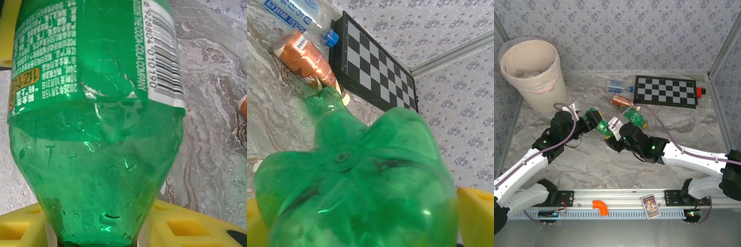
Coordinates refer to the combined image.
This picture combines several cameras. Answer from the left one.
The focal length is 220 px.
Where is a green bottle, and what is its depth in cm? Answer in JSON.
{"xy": [94, 159], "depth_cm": 5.8}
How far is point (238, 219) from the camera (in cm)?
26.1
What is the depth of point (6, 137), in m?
0.322
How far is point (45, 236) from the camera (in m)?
0.070
